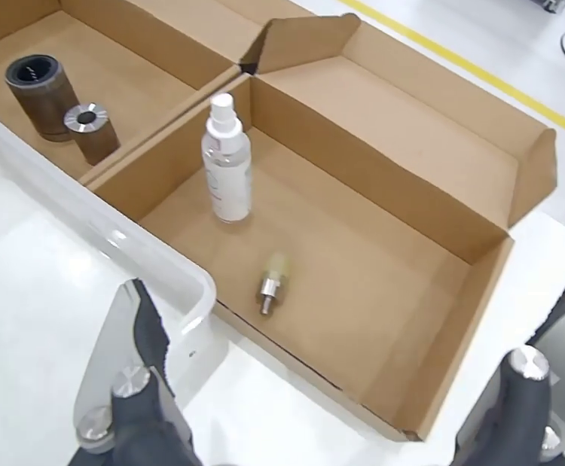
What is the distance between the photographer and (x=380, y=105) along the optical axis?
0.44 meters

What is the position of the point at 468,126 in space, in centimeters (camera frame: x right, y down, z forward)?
(25.9, -15.2, 47.9)

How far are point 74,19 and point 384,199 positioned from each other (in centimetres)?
47.8

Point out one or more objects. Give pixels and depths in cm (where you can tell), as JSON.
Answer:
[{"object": "clear spray bottle", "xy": [225, 160]}, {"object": "small metal fitting", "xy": [270, 282], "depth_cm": 33.1}, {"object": "small metal bushing", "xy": [90, 134], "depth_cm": 37.5}, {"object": "dark cylinder", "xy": [38, 98], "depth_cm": 38.0}]

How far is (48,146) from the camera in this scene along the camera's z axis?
0.42m

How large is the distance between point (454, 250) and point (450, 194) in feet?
0.23

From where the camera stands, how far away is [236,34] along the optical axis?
1.622 feet

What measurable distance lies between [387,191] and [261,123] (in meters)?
0.17

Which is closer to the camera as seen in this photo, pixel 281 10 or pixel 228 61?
pixel 228 61

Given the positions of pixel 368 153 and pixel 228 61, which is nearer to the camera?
pixel 368 153

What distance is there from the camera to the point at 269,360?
1.049 ft

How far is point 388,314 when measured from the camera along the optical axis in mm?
339

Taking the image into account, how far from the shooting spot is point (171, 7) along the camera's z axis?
1.609 ft

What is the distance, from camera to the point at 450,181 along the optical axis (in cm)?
35.5

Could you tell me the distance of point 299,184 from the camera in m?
0.41

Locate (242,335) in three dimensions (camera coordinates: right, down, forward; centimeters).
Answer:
(-3.6, 9.3, 32.9)

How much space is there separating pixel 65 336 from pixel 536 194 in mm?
450

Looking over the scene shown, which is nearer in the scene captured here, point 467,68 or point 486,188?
point 486,188
